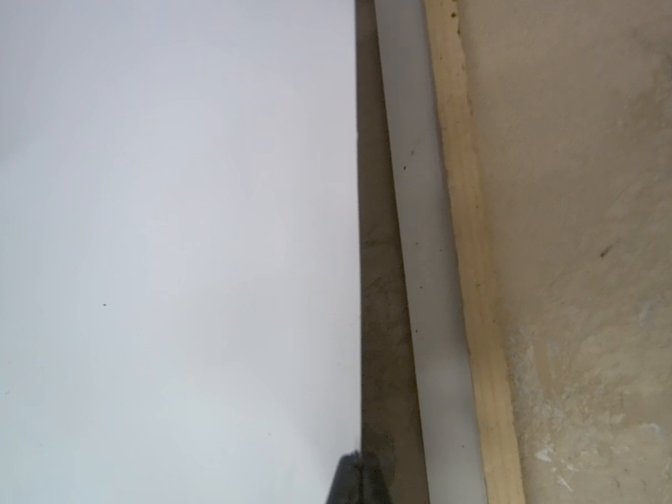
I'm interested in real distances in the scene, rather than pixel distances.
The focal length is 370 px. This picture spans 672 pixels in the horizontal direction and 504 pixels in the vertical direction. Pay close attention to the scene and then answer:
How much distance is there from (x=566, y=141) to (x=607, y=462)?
0.127m

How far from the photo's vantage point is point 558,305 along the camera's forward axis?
0.507ft

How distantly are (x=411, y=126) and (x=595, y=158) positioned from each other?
0.083 metres

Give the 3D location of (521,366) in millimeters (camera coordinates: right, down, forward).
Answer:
(81, 47, 157)

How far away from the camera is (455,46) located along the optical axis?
0.171m

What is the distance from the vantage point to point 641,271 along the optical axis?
14.4 cm

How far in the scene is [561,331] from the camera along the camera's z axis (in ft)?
0.501

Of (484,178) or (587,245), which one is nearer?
(587,245)

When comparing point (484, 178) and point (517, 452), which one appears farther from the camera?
point (484, 178)

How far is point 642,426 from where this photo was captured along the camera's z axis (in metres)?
0.137

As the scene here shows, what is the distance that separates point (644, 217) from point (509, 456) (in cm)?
10.6

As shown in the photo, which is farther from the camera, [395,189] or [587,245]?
[395,189]

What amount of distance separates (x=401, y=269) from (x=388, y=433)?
74 mm

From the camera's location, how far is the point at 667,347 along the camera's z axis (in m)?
0.138

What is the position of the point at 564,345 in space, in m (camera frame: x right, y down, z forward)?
(0.097, 0.037, 0.152)

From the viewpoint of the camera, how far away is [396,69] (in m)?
0.196

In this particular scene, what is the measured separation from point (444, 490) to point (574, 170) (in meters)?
0.145

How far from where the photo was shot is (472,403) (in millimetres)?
161

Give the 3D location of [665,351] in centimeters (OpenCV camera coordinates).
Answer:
(12.9, 3.7, 13.8)

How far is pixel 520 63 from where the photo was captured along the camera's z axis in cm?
17.5
